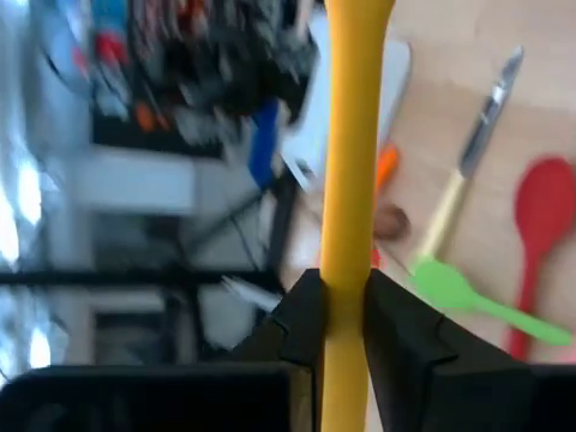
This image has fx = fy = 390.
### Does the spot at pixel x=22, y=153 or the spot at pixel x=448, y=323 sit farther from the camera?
spot at pixel x=22, y=153

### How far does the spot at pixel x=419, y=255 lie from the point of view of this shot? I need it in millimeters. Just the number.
386

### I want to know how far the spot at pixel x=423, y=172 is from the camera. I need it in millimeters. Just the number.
402

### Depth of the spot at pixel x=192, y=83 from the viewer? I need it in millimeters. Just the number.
477

